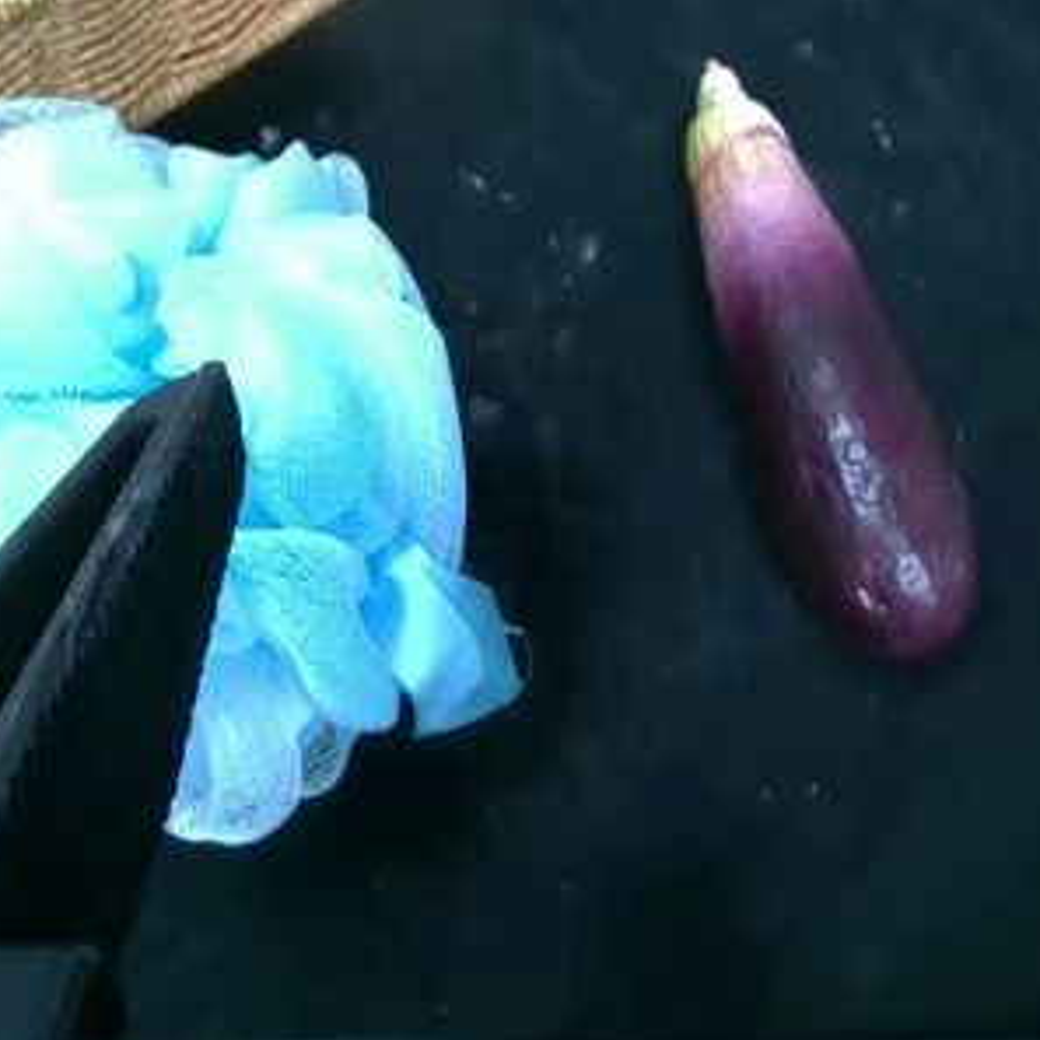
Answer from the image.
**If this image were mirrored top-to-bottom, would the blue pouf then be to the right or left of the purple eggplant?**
left

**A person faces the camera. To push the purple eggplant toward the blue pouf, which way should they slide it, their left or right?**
right

